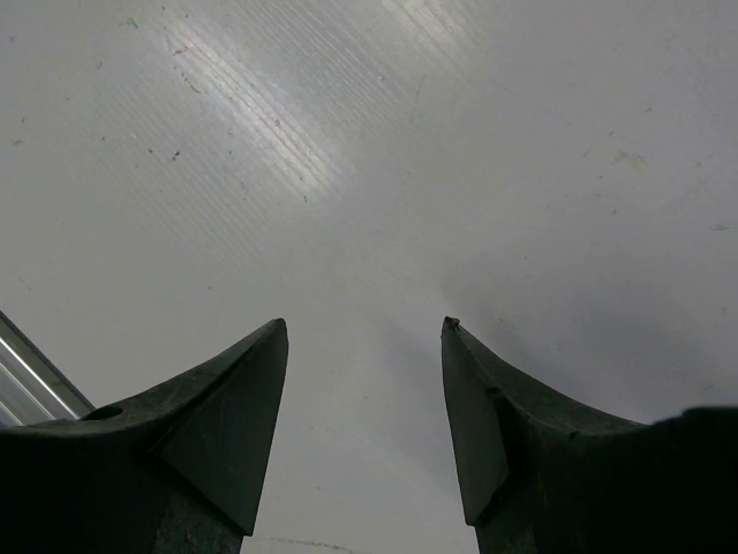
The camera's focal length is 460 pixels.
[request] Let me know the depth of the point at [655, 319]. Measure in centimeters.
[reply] 20 centimeters
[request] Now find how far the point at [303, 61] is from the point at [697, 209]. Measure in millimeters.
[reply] 187 millimeters
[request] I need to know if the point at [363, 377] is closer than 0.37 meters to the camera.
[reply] yep
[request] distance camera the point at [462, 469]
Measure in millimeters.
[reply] 111 millimeters
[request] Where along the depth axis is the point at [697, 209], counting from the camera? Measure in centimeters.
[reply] 19 centimeters
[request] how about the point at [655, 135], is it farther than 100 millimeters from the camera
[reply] yep
